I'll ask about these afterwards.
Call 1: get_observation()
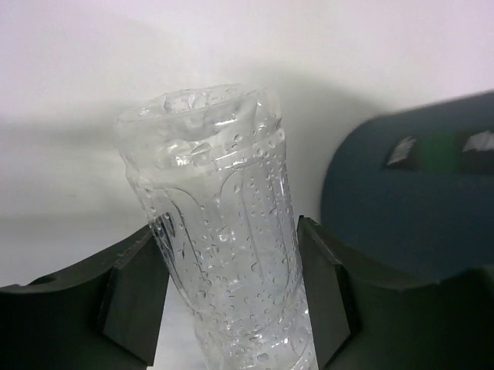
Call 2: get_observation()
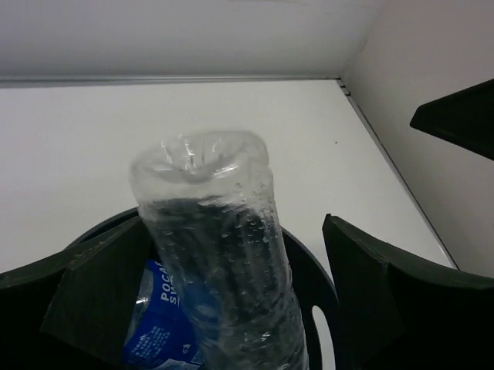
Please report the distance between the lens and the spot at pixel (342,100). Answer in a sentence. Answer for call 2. The spot at pixel (342,100) sits about 0.726 meters away.
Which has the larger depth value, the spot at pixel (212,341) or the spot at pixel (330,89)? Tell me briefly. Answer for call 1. The spot at pixel (330,89), by depth.
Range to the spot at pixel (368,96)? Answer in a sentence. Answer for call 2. The depth is 0.753 meters.
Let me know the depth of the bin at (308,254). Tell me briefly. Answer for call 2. Depth: 0.213 meters.
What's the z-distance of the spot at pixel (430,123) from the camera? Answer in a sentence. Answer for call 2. That's 0.162 meters.
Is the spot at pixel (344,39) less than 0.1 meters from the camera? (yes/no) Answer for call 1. no
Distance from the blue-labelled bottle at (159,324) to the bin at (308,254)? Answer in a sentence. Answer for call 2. I get 0.106 meters.
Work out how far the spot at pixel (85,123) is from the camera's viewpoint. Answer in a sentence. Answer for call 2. It's 0.501 meters away.
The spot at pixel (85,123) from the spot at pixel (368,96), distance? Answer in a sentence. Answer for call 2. I'd say 0.637 meters.
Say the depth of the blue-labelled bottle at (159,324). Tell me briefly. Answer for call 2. Somewhere near 0.170 meters.
